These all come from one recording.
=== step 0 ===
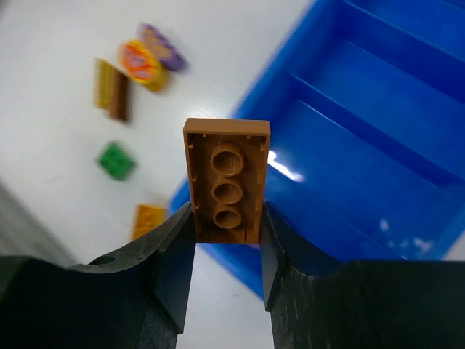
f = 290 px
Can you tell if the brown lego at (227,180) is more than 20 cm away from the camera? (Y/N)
N
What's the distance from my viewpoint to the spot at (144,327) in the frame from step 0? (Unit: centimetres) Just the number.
7.1
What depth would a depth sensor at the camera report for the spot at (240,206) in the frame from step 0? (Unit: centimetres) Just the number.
12.8
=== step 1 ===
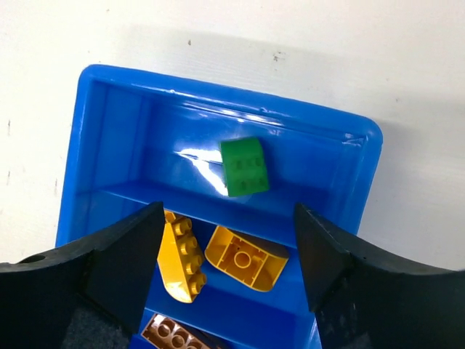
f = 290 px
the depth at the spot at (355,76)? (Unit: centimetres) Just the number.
23.3
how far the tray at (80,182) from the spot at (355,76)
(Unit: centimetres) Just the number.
22.8
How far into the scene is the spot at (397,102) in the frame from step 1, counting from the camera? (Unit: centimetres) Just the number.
22.8
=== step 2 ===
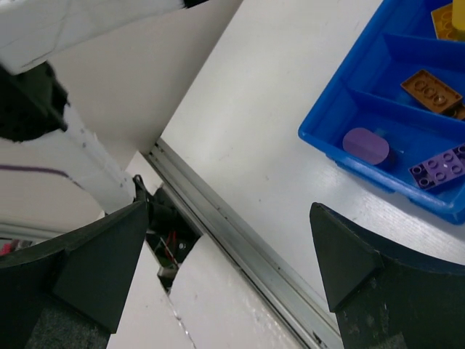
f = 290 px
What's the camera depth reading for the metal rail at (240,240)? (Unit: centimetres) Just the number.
49.0
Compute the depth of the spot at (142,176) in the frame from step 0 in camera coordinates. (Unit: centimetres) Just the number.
36.3
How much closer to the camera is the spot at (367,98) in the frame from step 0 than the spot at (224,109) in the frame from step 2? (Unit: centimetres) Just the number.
33.1
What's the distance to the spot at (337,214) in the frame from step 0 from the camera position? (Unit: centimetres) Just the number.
29.8
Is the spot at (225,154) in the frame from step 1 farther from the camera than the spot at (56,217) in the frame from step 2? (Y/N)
N
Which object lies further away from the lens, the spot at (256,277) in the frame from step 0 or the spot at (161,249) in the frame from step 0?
spot at (256,277) in the frame from step 0
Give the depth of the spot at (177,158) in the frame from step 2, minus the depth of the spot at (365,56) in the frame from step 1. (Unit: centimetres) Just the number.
46.4
